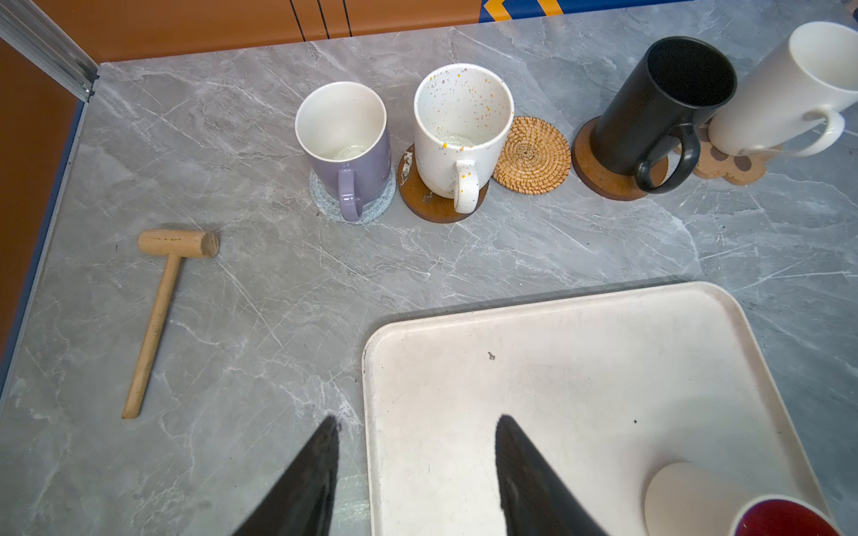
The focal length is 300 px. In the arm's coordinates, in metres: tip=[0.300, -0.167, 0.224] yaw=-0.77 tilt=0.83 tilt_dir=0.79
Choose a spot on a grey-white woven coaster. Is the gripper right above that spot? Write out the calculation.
Grey-white woven coaster: at (376, 208)
Spot straight below the gripper: (417, 400)
Gap right in the image ≈ -0.049 m
Gap up in the image ≈ 0.192 m
Image right, in the arm's axes = (cos(yaw), sin(yaw)) = (cos(-0.77), sin(-0.77)) = (0.718, -0.696)
Image up, in the arm's axes = (-sin(yaw), cos(yaw)) = (0.696, 0.718)
Move = gap right · image right + gap up · image up = -0.049 · (0.718, -0.696) + 0.192 · (0.696, 0.718) = (0.098, 0.172) m
New position = tip + move = (0.300, -0.167) + (0.098, 0.172) = (0.398, 0.005) m
Length of the move = √(0.098² + 0.172²) = 0.198 m
Lined up (within 0.02 m)? 0.198 ≥ 0.02, so no
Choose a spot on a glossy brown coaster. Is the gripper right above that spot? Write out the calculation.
Glossy brown coaster: at (426, 204)
Spot straight below the gripper: (417, 400)
Gap right in the image ≈ 0.010 m
Gap up in the image ≈ 0.194 m
Image right, in the arm's axes = (cos(yaw), sin(yaw)) = (cos(-0.77), sin(-0.77)) = (0.718, -0.696)
Image up, in the arm's axes = (-sin(yaw), cos(yaw)) = (0.696, 0.718)
Move = gap right · image right + gap up · image up = 0.010 · (0.718, -0.696) + 0.194 · (0.696, 0.718) = (0.142, 0.132) m
New position = tip + move = (0.300, -0.167) + (0.142, 0.132) = (0.442, -0.035) m
Length of the move = √(0.142² + 0.132²) = 0.194 m
Lined up (within 0.02 m)? 0.194 ≥ 0.02, so no
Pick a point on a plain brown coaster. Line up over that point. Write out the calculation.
Plain brown coaster: at (598, 179)
Spot straight below the gripper: (417, 400)
Gap right in the image ≈ 0.211 m
Gap up in the image ≈ 0.224 m
Image right, in the arm's axes = (cos(yaw), sin(yaw)) = (cos(-0.77), sin(-0.77)) = (0.718, -0.696)
Image up, in the arm's axes = (-sin(yaw), cos(yaw)) = (0.696, 0.718)
Move = gap right · image right + gap up · image up = 0.211 · (0.718, -0.696) + 0.224 · (0.696, 0.718) = (0.307, 0.014) m
New position = tip + move = (0.300, -0.167) + (0.307, 0.014) = (0.607, -0.153) m
Length of the move = √(0.307² + 0.014²) = 0.307 m
Already lined up (within 0.02 m)? 0.307 ≥ 0.02, so no
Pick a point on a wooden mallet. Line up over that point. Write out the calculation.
Wooden mallet: at (158, 315)
Spot straight below the gripper: (417, 400)
Gap right in the image ≈ -0.265 m
Gap up in the image ≈ 0.074 m
Image right, in the arm's axes = (cos(yaw), sin(yaw)) = (cos(-0.77), sin(-0.77)) = (0.718, -0.696)
Image up, in the arm's axes = (-sin(yaw), cos(yaw)) = (0.696, 0.718)
Move = gap right · image right + gap up · image up = -0.265 · (0.718, -0.696) + 0.074 · (0.696, 0.718) = (-0.139, 0.238) m
New position = tip + move = (0.300, -0.167) + (-0.139, 0.238) = (0.161, 0.071) m
Length of the move = √((-0.139)² + 0.238²) = 0.276 m
Already lined up (within 0.02 m)? 0.276 ≥ 0.02, so no
